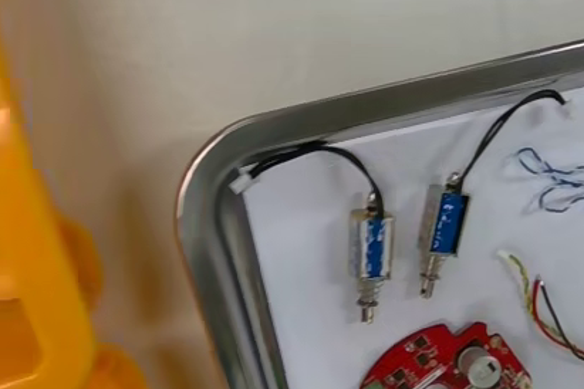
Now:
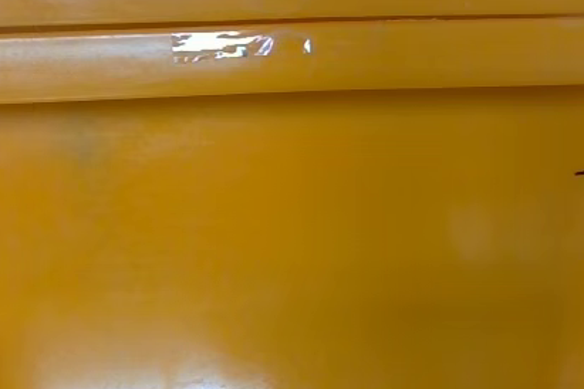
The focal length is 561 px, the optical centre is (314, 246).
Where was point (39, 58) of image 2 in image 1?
out of view
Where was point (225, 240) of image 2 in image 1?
out of view
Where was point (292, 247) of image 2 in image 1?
out of view
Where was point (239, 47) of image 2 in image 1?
out of view
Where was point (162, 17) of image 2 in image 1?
out of view
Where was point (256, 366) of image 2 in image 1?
out of view
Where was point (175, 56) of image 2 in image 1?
out of view
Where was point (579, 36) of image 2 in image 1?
out of view
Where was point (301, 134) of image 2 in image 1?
out of view
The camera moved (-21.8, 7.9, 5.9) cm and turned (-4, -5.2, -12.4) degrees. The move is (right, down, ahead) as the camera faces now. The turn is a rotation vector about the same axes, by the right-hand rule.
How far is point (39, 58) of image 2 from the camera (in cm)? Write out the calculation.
Match in image 1: out of view, so can't triangulate
Depth ≈ 12.3 cm
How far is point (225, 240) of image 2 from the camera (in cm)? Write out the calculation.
Match in image 1: out of view, so can't triangulate
Depth ≈ 21.1 cm
